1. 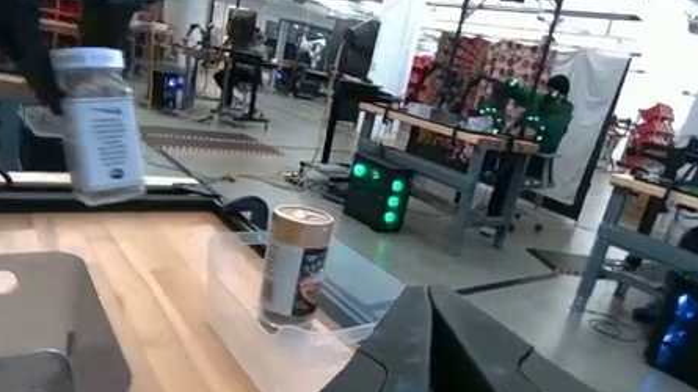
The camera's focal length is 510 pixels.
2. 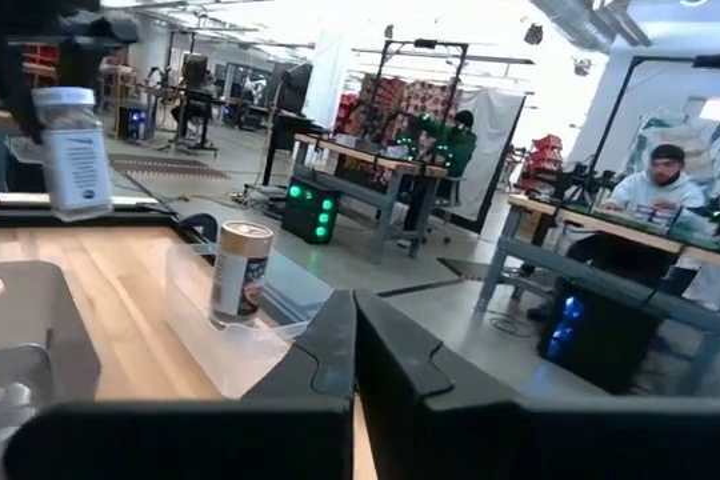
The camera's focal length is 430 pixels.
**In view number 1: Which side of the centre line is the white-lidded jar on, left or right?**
left

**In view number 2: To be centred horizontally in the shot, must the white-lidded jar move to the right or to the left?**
right

